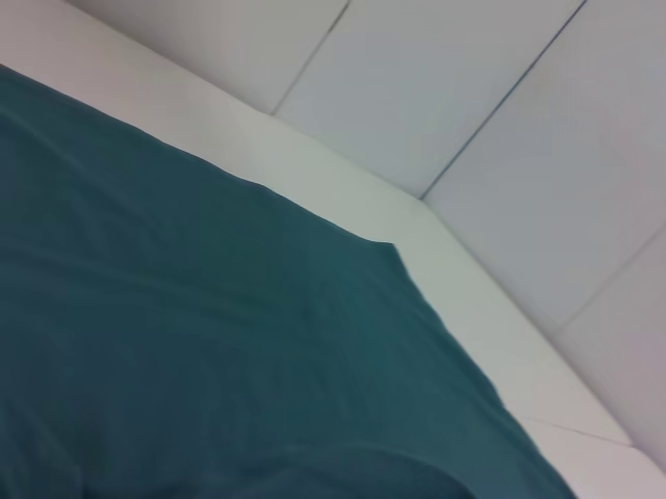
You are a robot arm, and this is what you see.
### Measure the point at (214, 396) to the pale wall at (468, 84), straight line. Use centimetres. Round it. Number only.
93

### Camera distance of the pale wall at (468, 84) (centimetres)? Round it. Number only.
114

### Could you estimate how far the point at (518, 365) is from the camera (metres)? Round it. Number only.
0.78

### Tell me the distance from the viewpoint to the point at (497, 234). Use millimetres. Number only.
1124

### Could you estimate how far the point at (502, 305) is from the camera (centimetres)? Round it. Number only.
98

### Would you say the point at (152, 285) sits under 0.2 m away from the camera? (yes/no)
no

